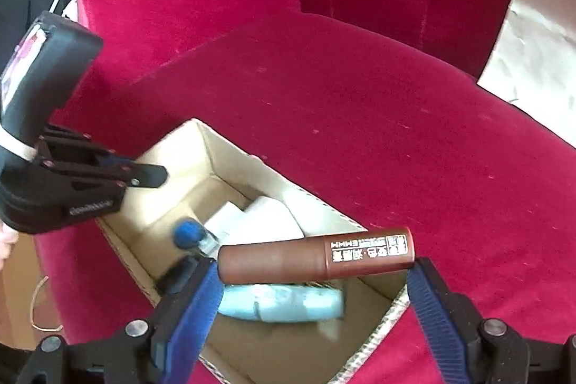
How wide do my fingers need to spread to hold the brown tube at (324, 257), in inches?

0.6

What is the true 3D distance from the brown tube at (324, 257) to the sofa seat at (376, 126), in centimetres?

24.7

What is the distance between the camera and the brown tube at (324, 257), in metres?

0.104

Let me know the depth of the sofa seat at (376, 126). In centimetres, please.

33.0

